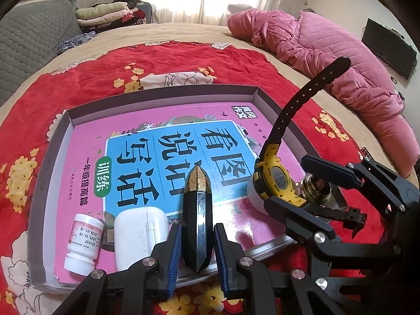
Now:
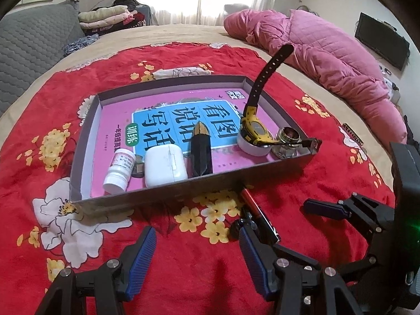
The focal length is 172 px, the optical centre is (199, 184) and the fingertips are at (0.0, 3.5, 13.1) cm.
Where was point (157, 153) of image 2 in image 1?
[131, 225]
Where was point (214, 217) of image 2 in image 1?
[210, 305]
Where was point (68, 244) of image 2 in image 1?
out of view
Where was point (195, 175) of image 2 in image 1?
[187, 270]
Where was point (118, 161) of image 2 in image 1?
[77, 237]
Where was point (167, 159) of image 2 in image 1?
[144, 240]
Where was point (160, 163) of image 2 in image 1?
[134, 245]
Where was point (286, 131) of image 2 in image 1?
[315, 183]
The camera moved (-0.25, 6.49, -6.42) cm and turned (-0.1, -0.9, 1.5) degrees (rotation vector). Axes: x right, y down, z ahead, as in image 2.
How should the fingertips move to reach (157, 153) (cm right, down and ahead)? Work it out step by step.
Match in image 1: (131, 225)
Lens distortion: small
With the camera's turn undone = (131, 225) rotated by (0.1, 0.9, -1.5) degrees = (135, 226)
Disparity in y = 226 - 153 = 73 px
Pixels from centre = 226 - 184 = 42 px
Depth = (focal length * move down - pixels from centre * move ahead) / disparity = (172 * 6.49 - 42 * (-6.42)) / 73 = (1116.28 - (-269.64)) / 73 = 1385.92 / 73 = 19.0 cm
Right of the camera = (x - centre x) * depth / focal length = (157 - 199) * 19.0 / 172 = -4.6 cm
Down from the camera = (y - centre y) * depth / focal length = (153 - 184) * 19.0 / 172 = -3.4 cm
Offset = (right, down, depth) - fingertips = (-4.6, -3.4, 19.0) - (0.0, 3.5, 13.1) = (-4.6, -6.9, 5.9) cm
Would the fingertips close on that exact spot? no
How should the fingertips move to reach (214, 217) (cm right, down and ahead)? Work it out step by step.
Match in image 1: (210, 305)
Lens distortion: too large to triangulate
Depth ~ 18.1 cm
Right of the camera = (x - centre x) * depth / focal length = (214 - 199) * 18.1 / 172 = 1.6 cm
Down from the camera = (y - centre y) * depth / focal length = (217 - 184) * 18.1 / 172 = 3.5 cm
Offset = (right, down, depth) - fingertips = (1.6, 3.5, 18.1) - (0.0, 3.5, 13.1) = (1.6, 0.0, 5.0) cm
Would the fingertips close on that exact spot? no
